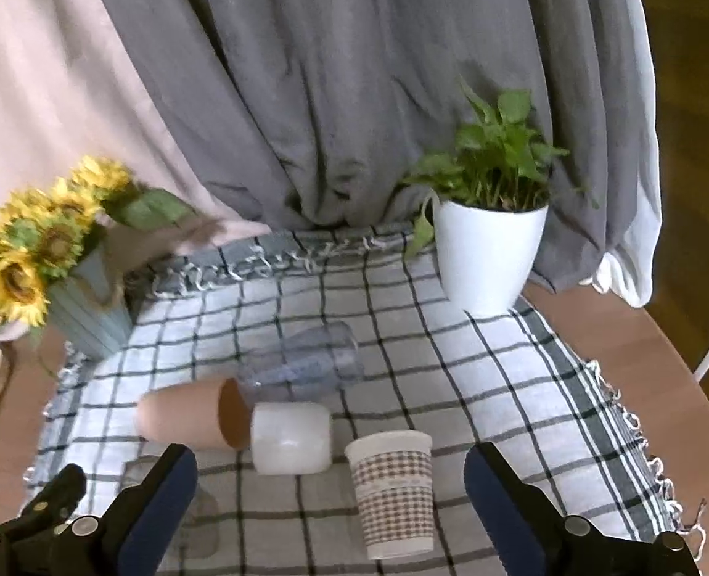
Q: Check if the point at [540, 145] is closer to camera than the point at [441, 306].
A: Yep
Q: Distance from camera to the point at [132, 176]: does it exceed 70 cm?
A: Nope
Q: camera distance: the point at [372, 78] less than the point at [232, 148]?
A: Yep
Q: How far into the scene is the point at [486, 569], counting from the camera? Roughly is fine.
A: About 23 cm
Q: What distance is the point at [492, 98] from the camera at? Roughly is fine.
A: About 42 cm
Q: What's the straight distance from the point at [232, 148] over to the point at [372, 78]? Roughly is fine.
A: About 21 cm
